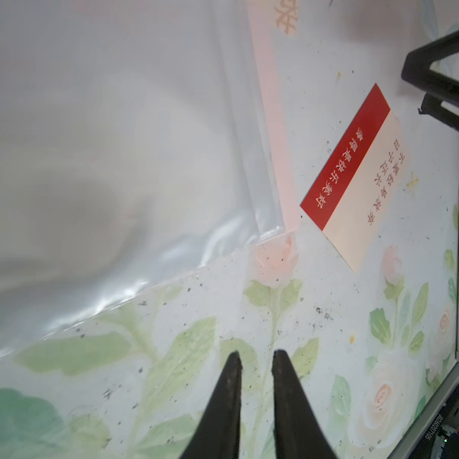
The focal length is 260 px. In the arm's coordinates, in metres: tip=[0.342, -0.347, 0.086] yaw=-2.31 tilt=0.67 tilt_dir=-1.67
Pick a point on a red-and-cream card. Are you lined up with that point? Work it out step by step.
Red-and-cream card: pixel (346, 203)
Going straight down, the gripper lands at: (195, 299)
Gap right in the picture: about 0.140 m
Gap up in the picture: about 0.053 m
Picture right, in the arm's axes = (cos(yaw), sin(yaw)) = (cos(-2.31), sin(-2.31)) = (-0.674, -0.739)
Picture up, in the arm's axes = (-sin(yaw), cos(yaw)) = (0.739, -0.674)
Move = gap right * picture right + gap up * picture up = 0.140 * (-0.674, -0.739) + 0.053 * (0.739, -0.674) = (-0.055, -0.139) m
New position = tip + move = (0.342, -0.347) + (-0.055, -0.139) = (0.287, -0.486) m
Distance to move = sqrt((-0.055)^2 + (-0.139)^2) = 0.149 m
Lined up (within 0.02 m)? 0.149 >= 0.02, so no
